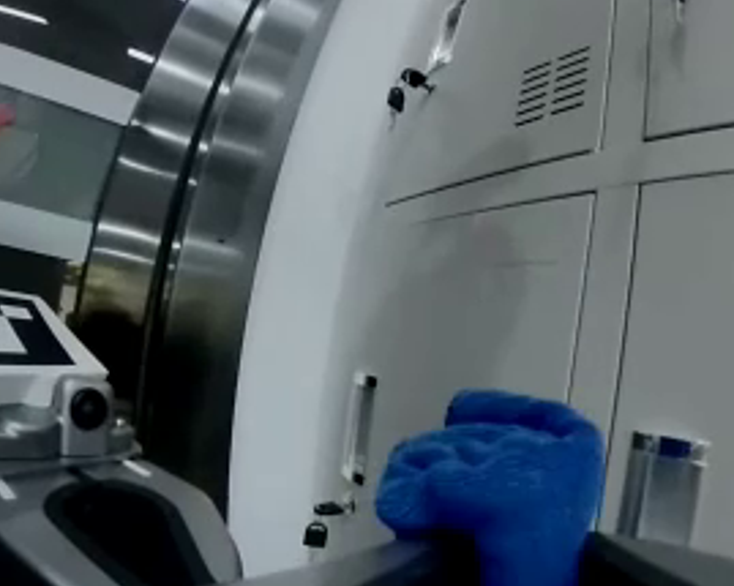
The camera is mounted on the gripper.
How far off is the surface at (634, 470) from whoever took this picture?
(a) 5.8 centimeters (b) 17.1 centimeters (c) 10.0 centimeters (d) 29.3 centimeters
b
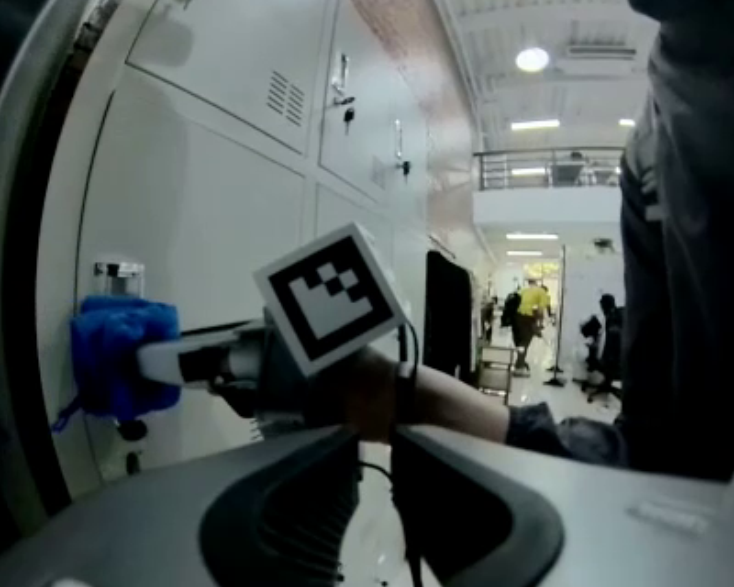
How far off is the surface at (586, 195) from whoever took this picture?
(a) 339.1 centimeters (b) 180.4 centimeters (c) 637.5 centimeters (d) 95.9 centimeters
a
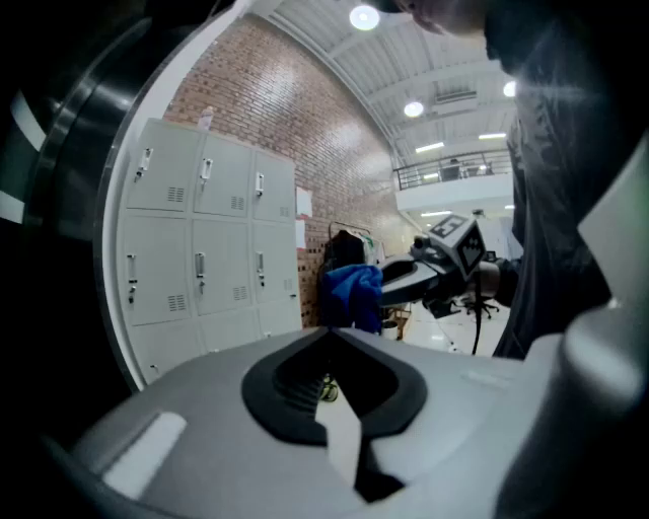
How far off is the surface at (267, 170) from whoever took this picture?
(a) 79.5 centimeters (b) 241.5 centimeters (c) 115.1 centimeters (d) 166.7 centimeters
a
